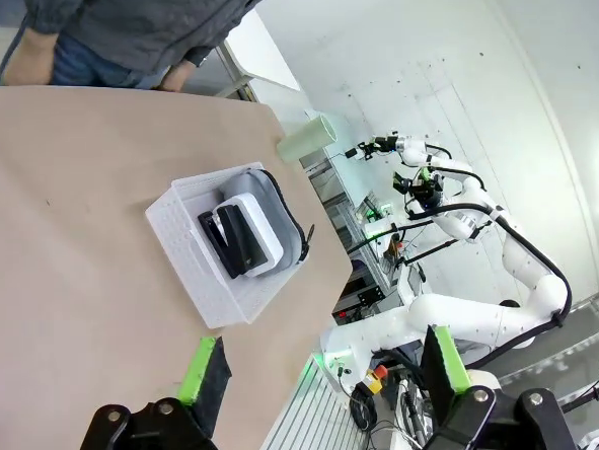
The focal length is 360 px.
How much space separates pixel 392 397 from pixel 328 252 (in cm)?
56.3

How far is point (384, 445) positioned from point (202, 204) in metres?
0.865

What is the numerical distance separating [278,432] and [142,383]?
44.8 centimetres

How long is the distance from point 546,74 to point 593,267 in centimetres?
173.6

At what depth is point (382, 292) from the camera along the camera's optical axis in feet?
6.587

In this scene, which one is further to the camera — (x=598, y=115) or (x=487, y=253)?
(x=487, y=253)

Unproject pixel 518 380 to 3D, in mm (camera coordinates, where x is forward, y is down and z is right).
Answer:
(2433, 1255, 1794)

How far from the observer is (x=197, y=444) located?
0.263 feet

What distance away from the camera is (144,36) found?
54.8cm

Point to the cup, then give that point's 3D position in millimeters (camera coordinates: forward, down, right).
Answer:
[307,139], at (967, -231, 21)

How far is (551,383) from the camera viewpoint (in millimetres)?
2204

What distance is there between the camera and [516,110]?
8.386ft

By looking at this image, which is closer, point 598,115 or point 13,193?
point 13,193

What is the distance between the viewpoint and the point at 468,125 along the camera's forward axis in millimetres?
2729

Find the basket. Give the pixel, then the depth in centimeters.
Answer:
(192, 274), 48.3 centimeters

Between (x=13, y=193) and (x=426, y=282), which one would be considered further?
(x=426, y=282)

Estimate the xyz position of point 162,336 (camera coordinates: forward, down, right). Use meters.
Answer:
(0.421, 0.138, -0.172)

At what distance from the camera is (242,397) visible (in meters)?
0.490

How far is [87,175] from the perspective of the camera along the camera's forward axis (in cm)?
42.1
